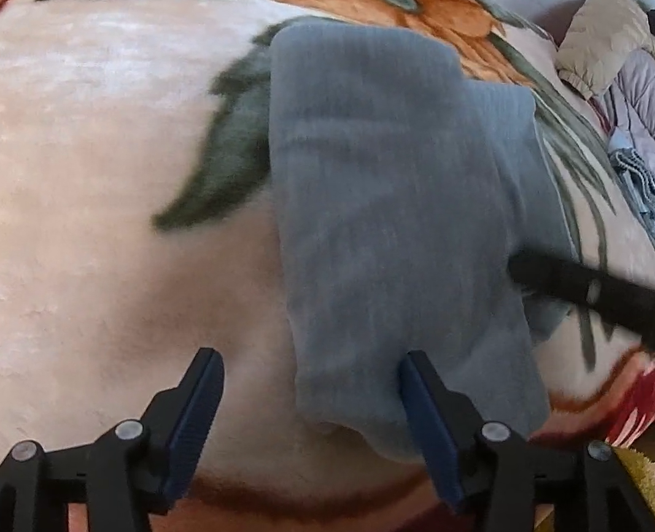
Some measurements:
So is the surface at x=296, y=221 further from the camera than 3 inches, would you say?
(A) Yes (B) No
A
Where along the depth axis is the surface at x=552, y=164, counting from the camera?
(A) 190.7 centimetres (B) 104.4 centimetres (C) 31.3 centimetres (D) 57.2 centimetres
C
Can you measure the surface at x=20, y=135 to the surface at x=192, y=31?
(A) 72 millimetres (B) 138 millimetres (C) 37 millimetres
B
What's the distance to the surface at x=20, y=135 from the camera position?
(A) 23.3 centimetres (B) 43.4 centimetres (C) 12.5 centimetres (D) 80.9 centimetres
C
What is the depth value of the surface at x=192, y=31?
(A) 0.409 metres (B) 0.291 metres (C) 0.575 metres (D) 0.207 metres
D
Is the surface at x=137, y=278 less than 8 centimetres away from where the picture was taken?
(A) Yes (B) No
B
